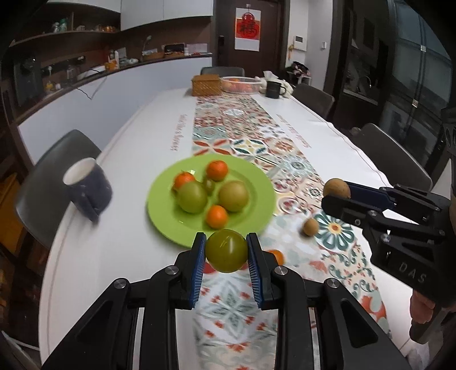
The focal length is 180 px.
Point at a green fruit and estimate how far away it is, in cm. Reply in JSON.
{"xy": [227, 250], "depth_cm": 10.6}
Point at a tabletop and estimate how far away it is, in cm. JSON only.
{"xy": [114, 256], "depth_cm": 21.9}
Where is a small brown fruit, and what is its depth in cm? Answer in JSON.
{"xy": [311, 226], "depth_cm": 24.4}
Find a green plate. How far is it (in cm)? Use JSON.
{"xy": [256, 188], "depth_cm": 31.2}
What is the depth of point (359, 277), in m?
0.195
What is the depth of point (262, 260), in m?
0.093
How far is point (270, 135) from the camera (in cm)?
49.7
